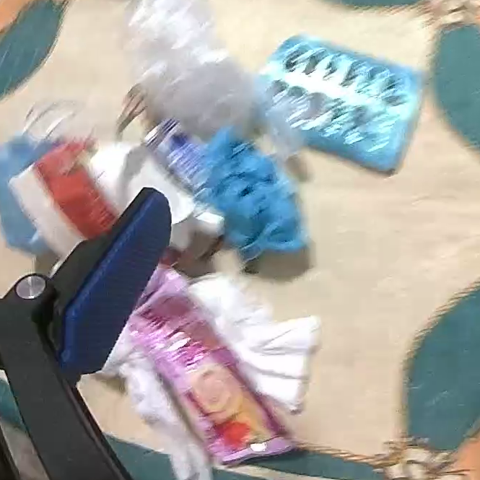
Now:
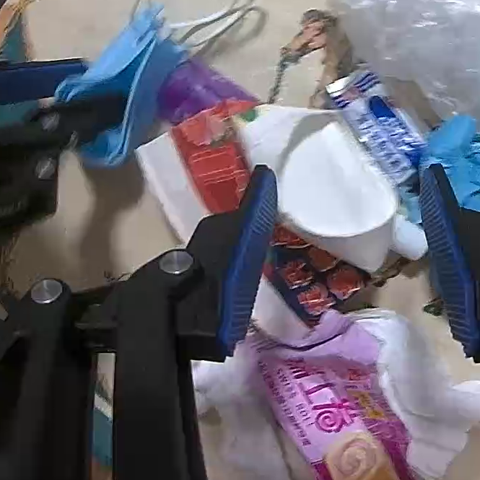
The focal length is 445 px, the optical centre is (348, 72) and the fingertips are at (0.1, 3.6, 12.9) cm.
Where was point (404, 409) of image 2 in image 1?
[244, 347]
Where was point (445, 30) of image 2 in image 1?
[196, 78]
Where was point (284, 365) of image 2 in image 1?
[146, 319]
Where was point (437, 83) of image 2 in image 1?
[205, 113]
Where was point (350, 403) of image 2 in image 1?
[199, 342]
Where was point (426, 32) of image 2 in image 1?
[187, 82]
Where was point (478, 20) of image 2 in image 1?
[213, 66]
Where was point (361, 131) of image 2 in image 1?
[169, 160]
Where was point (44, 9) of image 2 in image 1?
out of view
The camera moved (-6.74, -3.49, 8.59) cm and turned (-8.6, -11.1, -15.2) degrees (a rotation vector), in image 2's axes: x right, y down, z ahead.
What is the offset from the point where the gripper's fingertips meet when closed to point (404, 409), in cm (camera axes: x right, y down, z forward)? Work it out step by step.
Match in image 1: (244, 347)
Lens distortion: too large to triangulate
Depth by eye ≈ 14.0 cm
Right of the camera ≈ 2.3 cm
Down from the camera ≈ 13.6 cm
Offset = (right, down, depth) - fingertips = (2.3, 13.6, 14.0) - (0.1, 3.6, 12.9) = (2.2, 10.0, 1.1) cm
Between the fingers? no
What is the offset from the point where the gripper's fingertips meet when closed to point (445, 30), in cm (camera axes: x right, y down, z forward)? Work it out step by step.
Match in image 1: (196, 78)
Lens distortion: small
With the camera's turn undone = (196, 78) rotated by (8.6, 11.1, 15.2) degrees = (297, -15)
Shift in x = 297 - 445 = -148 px
Pixels from centre = 297 - 348 = -51 px
Depth = (focal length * move right - pixels from centre * move ahead) / shift = (445 * (-6.74) - (-51) * 8.59) / (-148) = (-2999.3 - (-438.09)) / (-148) = -2561.21 / (-148) = 17.3 cm
Right of the camera = (x - centre x) * depth / focal length = (445 - 348) * 17.3 / 445 = 3.8 cm
Down from the camera = (y - centre y) * depth / focal length = (30 - 72) * 17.3 / 445 = -1.6 cm
Offset = (right, down, depth) - fingertips = (3.8, -1.6, 17.3) - (0.1, 3.6, 12.9) = (3.7, -5.2, 4.4) cm
Between the fingers? no
